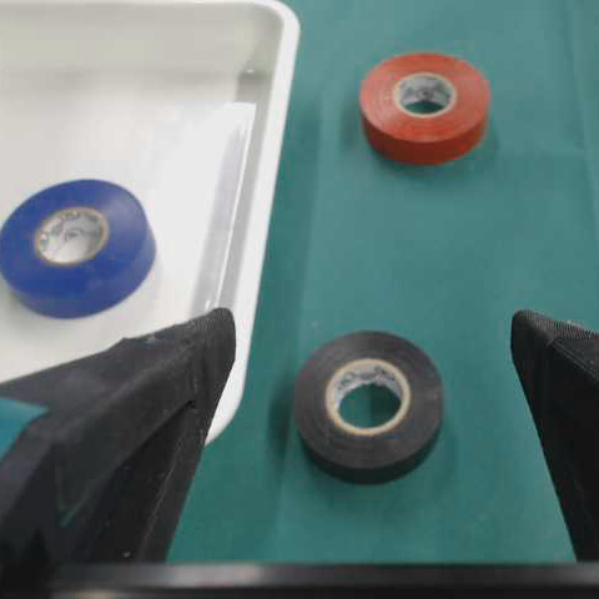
<question>From the camera, how far is the blue tape roll seen at (76,248)? Tell me briefly.</question>
<answer>The blue tape roll seen at (76,248) lies at roughly 417 mm from the camera.</answer>
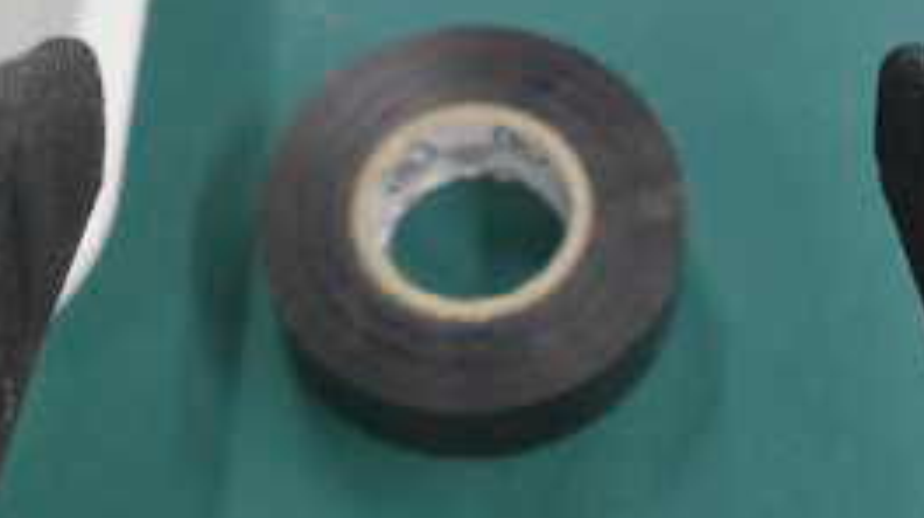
<question>From the camera, how far is the black tape? Tell me briefly.</question>
<answer>The black tape lies at roughly 331 mm from the camera.</answer>
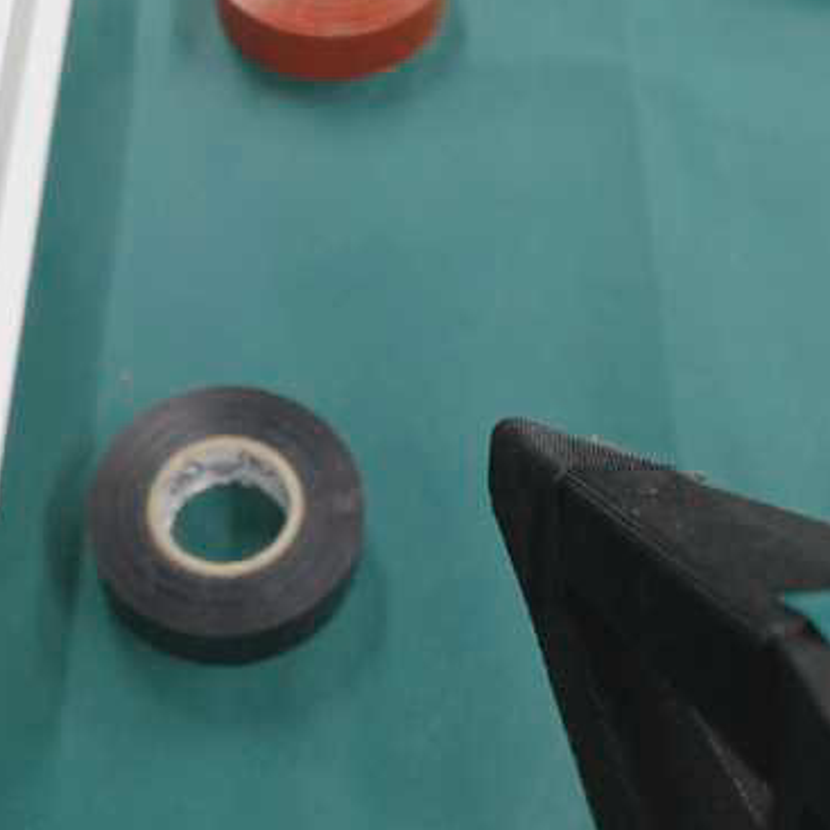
<question>From the camera, how far is the black tape? Tell me briefly.</question>
<answer>The black tape lies at roughly 354 mm from the camera.</answer>
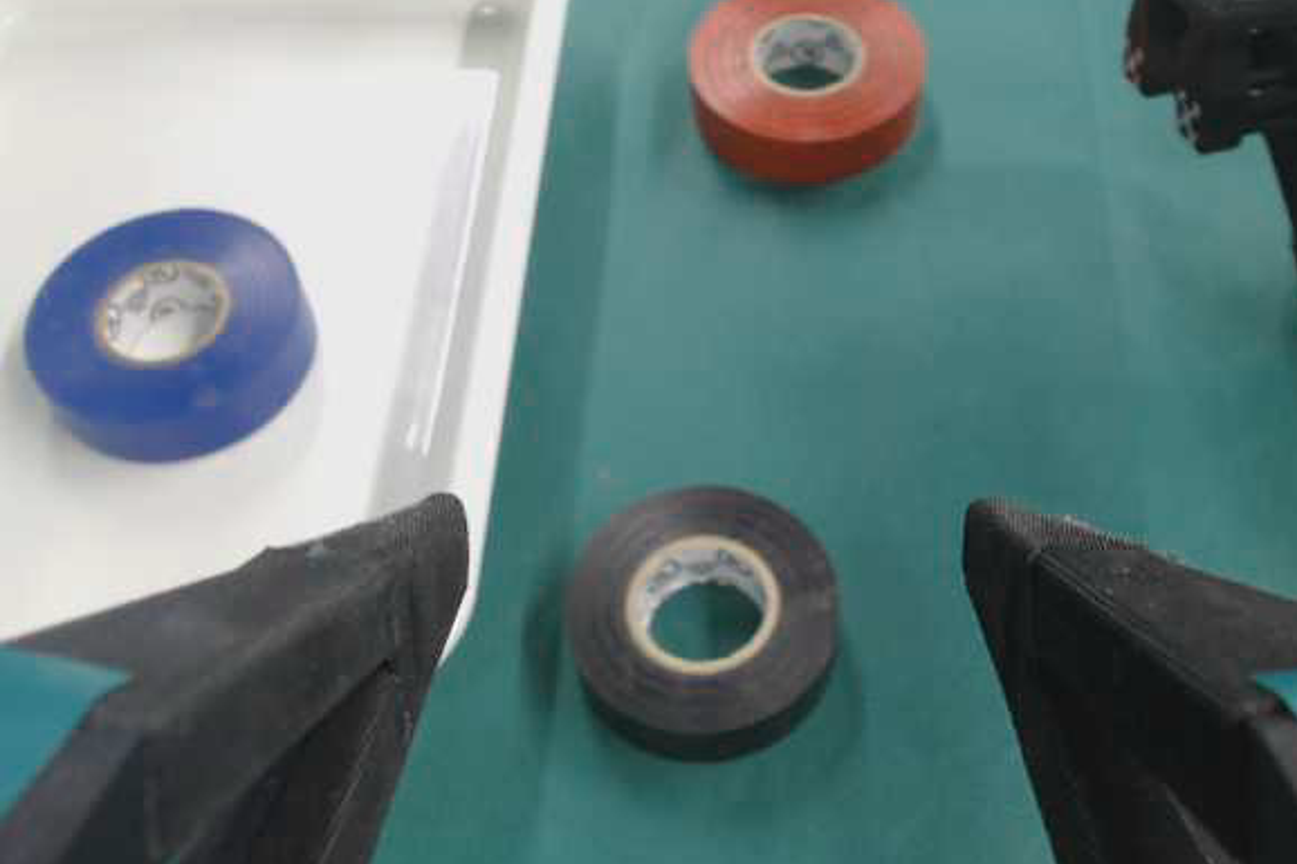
<question>From the camera, how far is the black tape seen at (690,712)? Tell me briefly.</question>
<answer>The black tape seen at (690,712) lies at roughly 331 mm from the camera.</answer>
